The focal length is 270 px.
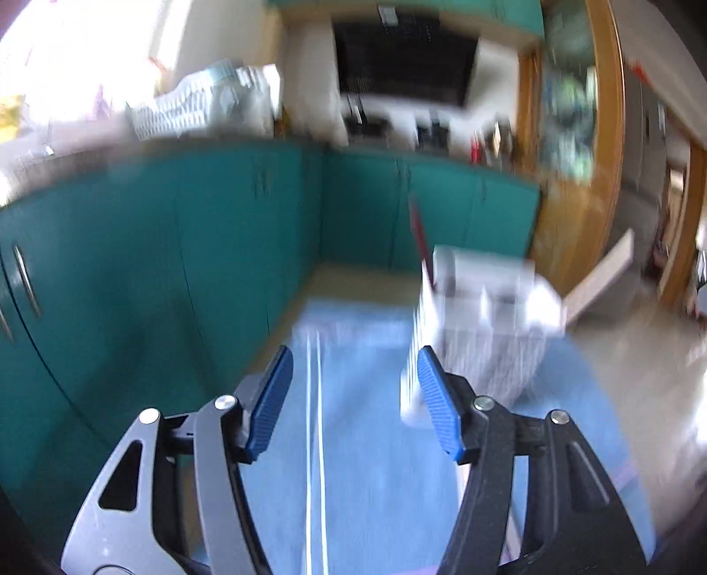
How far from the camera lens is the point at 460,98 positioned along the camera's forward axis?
1.421m

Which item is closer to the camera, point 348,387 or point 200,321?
point 348,387

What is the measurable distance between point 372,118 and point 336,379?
151.0 cm

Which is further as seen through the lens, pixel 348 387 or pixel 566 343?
pixel 566 343

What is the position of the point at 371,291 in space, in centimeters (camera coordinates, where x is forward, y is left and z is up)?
(152.0, -10.2, -5.8)

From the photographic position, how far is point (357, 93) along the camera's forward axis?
5.085 ft

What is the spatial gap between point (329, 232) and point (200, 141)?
114.3 cm

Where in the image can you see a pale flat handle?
(601, 274)

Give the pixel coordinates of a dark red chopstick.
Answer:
(418, 229)

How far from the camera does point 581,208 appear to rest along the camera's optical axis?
902 millimetres

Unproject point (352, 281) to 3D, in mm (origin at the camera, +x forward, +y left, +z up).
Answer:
(1595, 4, -4)

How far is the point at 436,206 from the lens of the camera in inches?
55.63

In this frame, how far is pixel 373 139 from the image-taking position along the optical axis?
4.907 ft

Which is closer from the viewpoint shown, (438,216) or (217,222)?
(217,222)

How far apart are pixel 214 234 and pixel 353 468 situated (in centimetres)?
58.1

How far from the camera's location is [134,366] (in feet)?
1.198

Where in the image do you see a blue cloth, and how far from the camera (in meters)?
(361,464), 0.231 meters

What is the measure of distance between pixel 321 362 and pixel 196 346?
40.1 centimetres

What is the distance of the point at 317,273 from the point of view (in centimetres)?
161.8

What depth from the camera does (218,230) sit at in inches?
23.85
